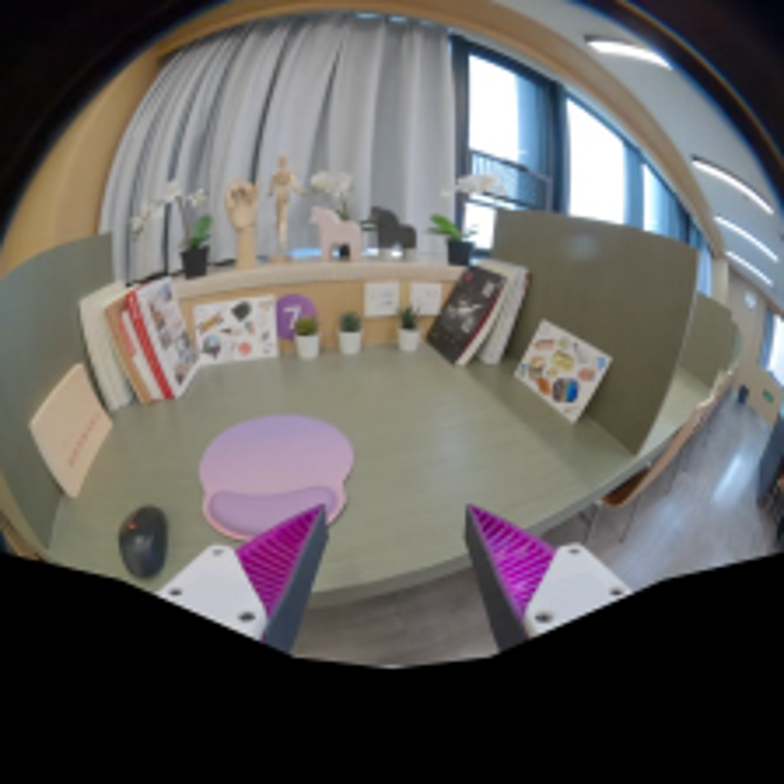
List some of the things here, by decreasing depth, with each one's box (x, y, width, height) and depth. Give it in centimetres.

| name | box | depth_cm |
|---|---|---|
| small potted plant | [399, 308, 21, 42] | 75.2 |
| book | [427, 266, 77, 98] | 72.6 |
| pink horse figurine | [312, 206, 48, 56] | 71.7 |
| small potted plant | [340, 312, 20, 42] | 71.7 |
| white orchid plant | [312, 172, 62, 59] | 70.3 |
| small potted plant | [294, 318, 24, 42] | 70.3 |
| purple round sign | [276, 294, 42, 46] | 69.6 |
| wooden mannequin figure | [270, 154, 34, 108] | 67.2 |
| book | [192, 294, 88, 70] | 65.6 |
| book | [476, 259, 52, 105] | 65.5 |
| white orchid plant | [427, 175, 77, 67] | 64.2 |
| wooden mannequin figure | [224, 182, 35, 88] | 58.0 |
| book | [514, 318, 98, 106] | 56.9 |
| book | [133, 276, 67, 123] | 52.4 |
| purple mouse pad | [200, 416, 154, 123] | 38.0 |

